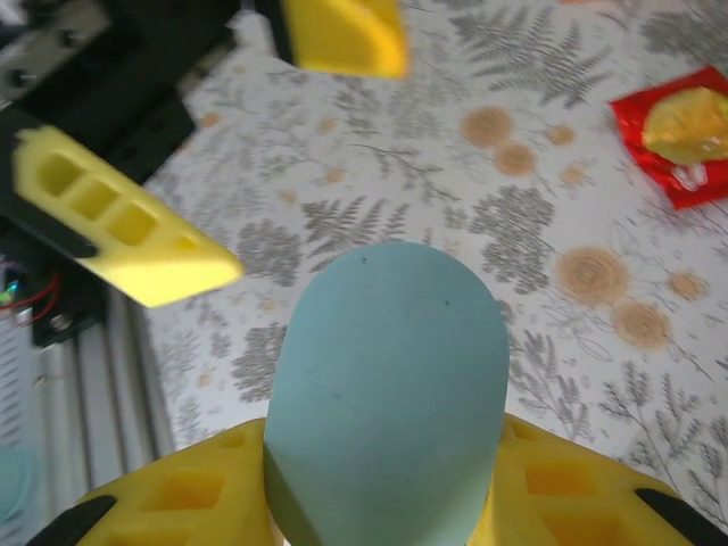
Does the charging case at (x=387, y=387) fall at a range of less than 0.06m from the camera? no
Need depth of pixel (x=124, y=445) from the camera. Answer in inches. About 12.8in from the camera.
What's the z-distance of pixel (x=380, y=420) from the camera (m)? Pixel (x=380, y=420) sits about 0.072m away.
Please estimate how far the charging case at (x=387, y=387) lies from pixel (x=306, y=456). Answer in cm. I'd say 1.8cm.
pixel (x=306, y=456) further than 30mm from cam yes
